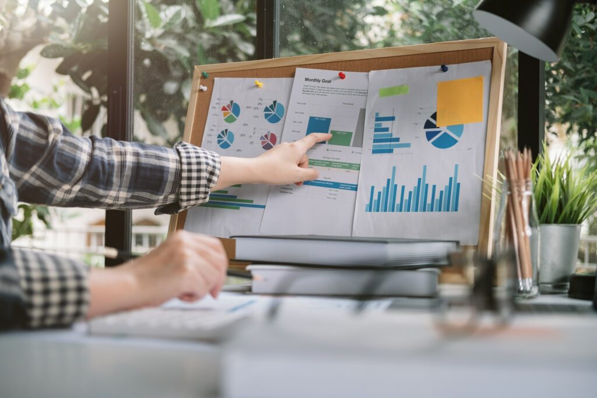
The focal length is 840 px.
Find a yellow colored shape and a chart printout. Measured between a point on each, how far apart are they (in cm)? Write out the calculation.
Yellow colored shape: pixel (460, 101), depth: about 128.8 cm
Chart printout: pixel (424, 154), depth: about 129.1 cm
Difference in the image plane: about 9.7 cm
Depth difference = 129.1 - 128.8 = 0.3 cm
Total distance = sqrt(difference in the image plane^2 + depth difference^2) = sqrt(9.7^2 + 0.3^2) = 9.7 cm
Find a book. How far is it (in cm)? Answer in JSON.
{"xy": [344, 251], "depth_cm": 103.2}
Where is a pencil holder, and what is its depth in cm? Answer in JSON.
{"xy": [519, 232], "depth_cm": 101.5}
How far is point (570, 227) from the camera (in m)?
1.119
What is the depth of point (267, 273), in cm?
102.6
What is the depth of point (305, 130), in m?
1.420
